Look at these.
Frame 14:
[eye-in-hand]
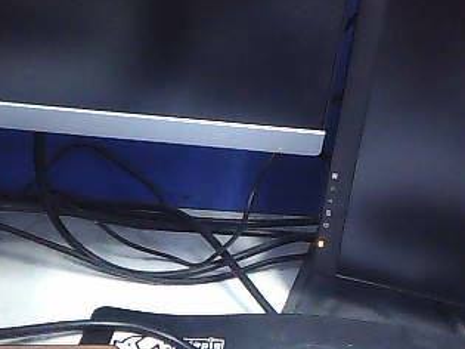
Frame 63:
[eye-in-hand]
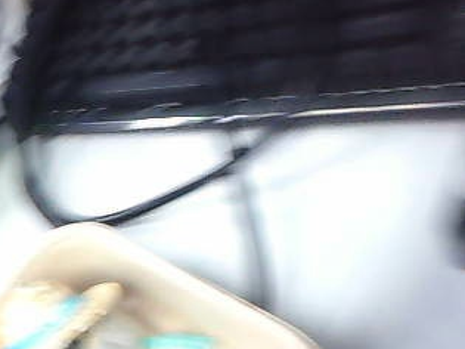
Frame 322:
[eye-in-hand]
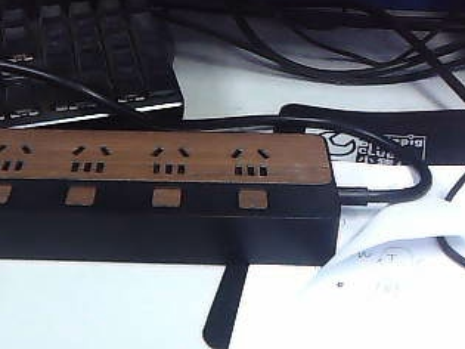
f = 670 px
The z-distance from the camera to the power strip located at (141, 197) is 0.324 m.
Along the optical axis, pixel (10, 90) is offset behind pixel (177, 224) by 0.059 m.
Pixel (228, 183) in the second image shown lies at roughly 0.371 m from the camera.
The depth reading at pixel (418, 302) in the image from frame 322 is 0.320 m.
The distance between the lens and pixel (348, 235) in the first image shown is 0.457 m.
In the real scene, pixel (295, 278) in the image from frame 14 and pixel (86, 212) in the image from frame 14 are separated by 0.174 m, point to point.
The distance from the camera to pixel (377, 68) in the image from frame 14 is 0.400 m.
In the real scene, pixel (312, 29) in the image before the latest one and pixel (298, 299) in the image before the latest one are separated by 0.135 m, point to point.
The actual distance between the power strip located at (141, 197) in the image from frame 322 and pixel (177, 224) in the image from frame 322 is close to 0.023 m.
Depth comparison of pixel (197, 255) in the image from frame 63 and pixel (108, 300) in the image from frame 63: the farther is pixel (197, 255) in the image from frame 63.
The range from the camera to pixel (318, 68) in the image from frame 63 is 0.335 m.
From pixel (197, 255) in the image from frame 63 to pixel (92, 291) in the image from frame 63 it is 0.065 m.
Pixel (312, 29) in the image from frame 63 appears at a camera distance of 0.345 m.
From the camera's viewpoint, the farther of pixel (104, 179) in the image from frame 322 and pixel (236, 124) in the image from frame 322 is pixel (236, 124) in the image from frame 322.
